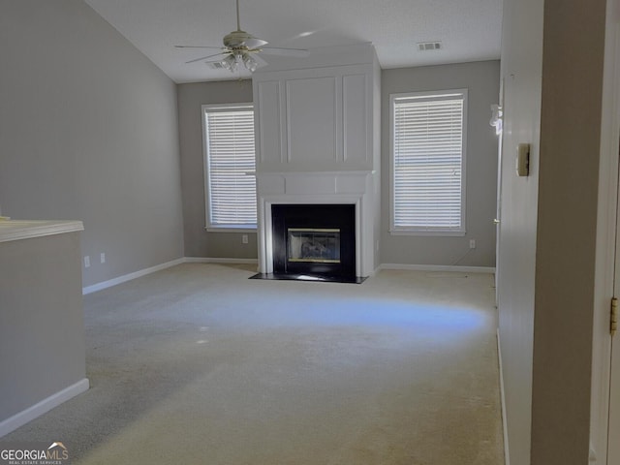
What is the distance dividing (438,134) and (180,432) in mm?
5187

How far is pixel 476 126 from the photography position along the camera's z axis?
6.32 metres

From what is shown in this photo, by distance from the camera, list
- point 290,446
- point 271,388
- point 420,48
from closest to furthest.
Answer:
1. point 290,446
2. point 271,388
3. point 420,48

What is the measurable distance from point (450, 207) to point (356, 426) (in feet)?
15.1

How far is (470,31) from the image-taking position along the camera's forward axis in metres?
5.44

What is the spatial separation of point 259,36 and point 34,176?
3.00 m

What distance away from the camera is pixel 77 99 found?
17.9ft

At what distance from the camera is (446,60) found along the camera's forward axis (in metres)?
6.23

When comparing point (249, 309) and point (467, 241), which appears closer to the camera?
point (249, 309)

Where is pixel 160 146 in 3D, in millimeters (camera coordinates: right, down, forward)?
(-2148, -1230, 7055)

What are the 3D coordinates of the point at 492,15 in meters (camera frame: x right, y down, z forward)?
(1.91, -2.27, 5.13)

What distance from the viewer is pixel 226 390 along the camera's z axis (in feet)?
9.60

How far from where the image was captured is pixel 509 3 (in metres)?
2.85

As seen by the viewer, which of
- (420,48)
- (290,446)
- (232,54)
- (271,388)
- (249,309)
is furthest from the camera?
(420,48)

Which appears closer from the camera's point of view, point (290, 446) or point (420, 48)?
point (290, 446)

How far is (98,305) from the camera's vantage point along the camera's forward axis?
16.6ft

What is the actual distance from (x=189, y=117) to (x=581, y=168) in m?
6.97

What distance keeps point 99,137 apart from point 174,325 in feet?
9.17

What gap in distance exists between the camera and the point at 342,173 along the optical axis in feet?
20.2

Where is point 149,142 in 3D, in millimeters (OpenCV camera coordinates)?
(-2218, -1240, 6801)

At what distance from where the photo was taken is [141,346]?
148 inches

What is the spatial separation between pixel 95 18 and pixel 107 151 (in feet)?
4.99
